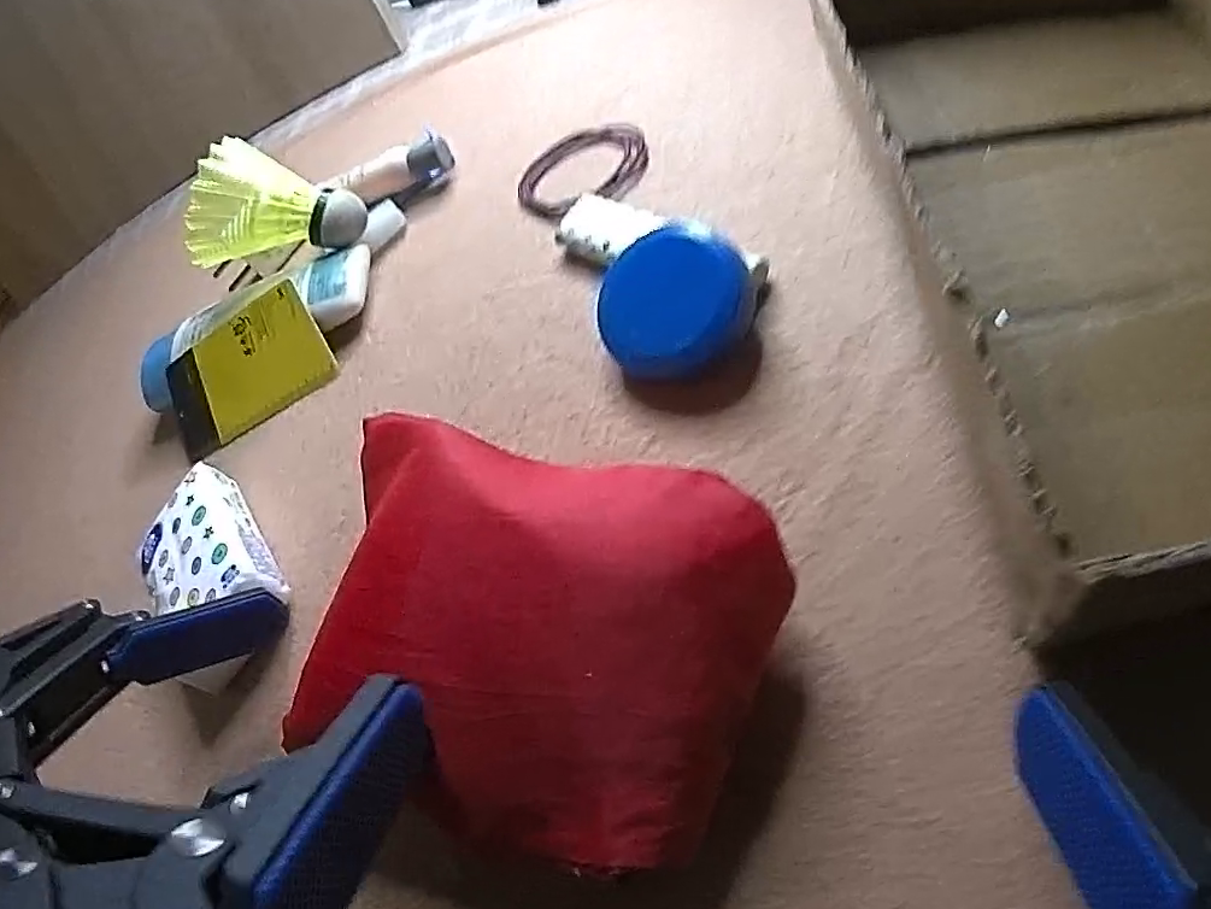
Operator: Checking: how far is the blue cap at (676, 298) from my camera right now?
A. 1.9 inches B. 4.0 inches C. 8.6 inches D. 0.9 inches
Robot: C
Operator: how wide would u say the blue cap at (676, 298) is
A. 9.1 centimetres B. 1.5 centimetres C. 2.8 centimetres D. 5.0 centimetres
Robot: D
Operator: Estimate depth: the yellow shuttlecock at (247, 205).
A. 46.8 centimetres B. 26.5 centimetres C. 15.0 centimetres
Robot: B
